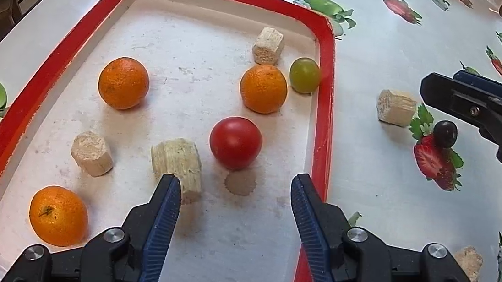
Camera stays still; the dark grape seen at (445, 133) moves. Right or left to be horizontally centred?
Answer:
left
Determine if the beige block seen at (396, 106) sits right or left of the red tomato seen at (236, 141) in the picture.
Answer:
right
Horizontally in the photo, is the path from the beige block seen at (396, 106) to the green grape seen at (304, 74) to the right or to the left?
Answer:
left
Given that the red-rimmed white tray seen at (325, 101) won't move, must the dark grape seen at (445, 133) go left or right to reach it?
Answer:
left
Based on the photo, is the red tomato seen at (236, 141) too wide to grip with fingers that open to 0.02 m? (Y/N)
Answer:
Y
